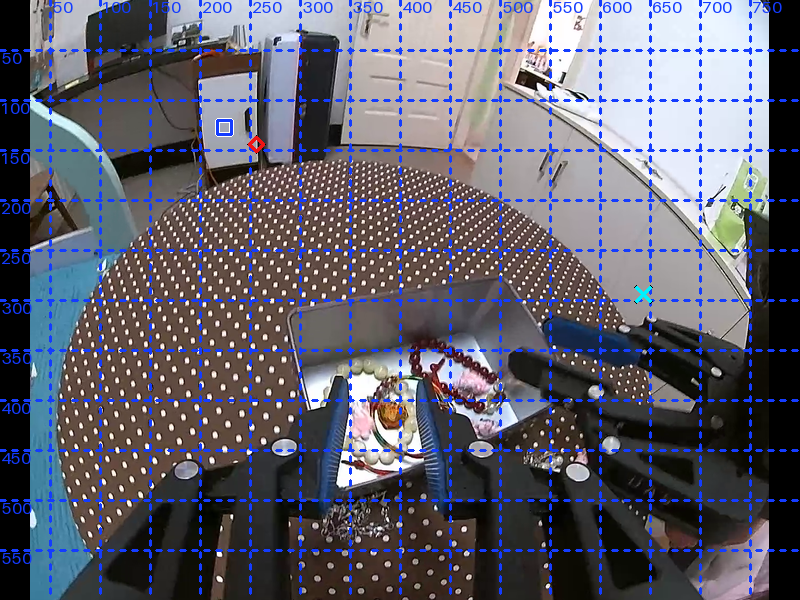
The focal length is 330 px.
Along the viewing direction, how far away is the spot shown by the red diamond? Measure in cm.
129.4cm.
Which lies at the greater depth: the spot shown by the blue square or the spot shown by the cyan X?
The spot shown by the blue square.
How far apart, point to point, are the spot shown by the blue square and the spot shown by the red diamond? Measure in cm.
18.3cm.
